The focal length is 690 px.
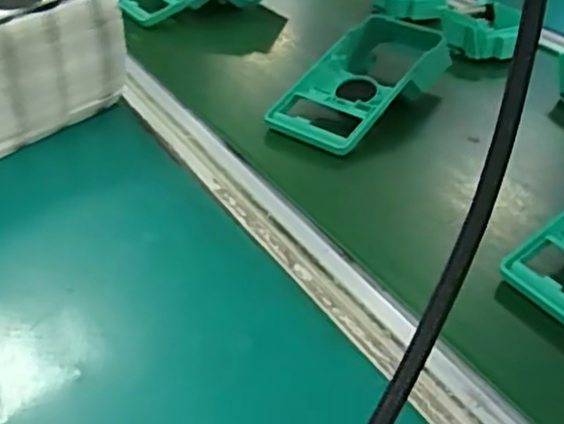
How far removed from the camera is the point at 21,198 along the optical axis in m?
0.470

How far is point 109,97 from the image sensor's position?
0.554m

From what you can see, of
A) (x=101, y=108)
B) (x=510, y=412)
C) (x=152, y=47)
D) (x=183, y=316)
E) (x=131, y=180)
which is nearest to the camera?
(x=510, y=412)

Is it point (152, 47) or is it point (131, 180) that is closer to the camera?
point (131, 180)

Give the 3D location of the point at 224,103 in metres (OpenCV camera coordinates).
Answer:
(-0.064, -0.120, 0.765)

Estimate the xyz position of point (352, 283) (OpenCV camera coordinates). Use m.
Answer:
(0.041, 0.042, 0.406)

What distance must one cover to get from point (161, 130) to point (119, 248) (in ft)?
0.493

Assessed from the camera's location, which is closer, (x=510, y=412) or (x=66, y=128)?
(x=510, y=412)

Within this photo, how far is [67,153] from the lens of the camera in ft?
1.696

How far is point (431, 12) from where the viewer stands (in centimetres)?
77.2

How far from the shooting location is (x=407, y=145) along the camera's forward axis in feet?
1.783

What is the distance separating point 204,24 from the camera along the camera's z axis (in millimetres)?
769

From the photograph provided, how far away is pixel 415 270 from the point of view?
427 millimetres

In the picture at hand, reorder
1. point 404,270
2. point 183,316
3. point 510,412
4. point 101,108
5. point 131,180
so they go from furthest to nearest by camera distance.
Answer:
1. point 101,108
2. point 131,180
3. point 404,270
4. point 183,316
5. point 510,412

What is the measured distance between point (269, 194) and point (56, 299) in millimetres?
152

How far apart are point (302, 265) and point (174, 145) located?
0.566ft

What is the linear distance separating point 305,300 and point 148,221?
0.397ft

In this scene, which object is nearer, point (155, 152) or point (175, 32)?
point (155, 152)

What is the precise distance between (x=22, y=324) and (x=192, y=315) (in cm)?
9.0

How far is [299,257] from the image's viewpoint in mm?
423

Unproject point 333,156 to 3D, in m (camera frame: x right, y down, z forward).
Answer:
(0.040, -0.043, 0.535)

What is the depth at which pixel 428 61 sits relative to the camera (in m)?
0.576

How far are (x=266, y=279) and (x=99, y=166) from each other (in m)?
0.169
